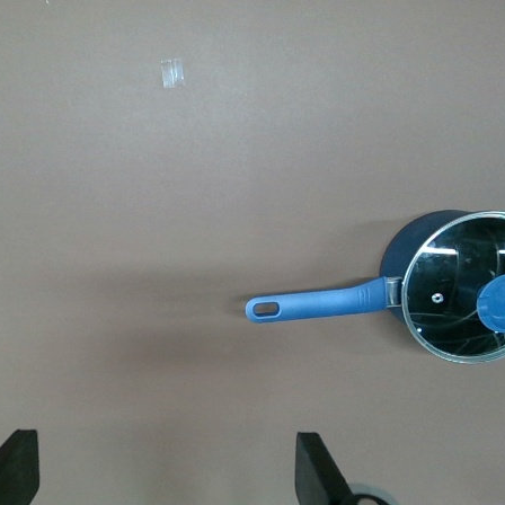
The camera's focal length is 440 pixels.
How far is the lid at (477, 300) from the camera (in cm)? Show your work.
Actual size ≈ 16.3 cm
Edge pixels: (477, 213), (477, 361)
Apparent size = 361 − 213 = 148 px
Depth = focal length × actual size ÷ apparent size = 440 × 16.3 ÷ 148 = 48.5 cm
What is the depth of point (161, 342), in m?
0.582
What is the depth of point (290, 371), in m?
0.588
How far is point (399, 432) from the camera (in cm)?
60.4
